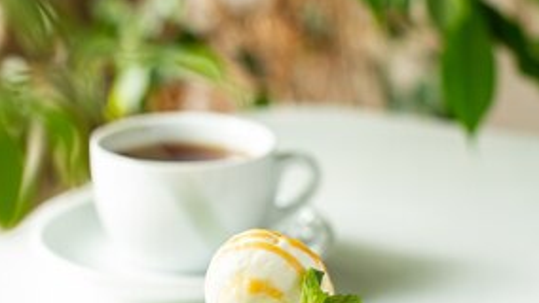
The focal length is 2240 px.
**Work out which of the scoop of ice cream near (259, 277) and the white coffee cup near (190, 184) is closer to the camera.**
Pretty sure it's the scoop of ice cream.

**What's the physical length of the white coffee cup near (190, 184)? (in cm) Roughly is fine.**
Around 10 cm long.

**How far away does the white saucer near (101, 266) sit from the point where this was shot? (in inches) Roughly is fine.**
41 in or so.

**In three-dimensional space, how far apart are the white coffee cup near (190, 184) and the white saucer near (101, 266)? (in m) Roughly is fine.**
It comes to 0.06 m.

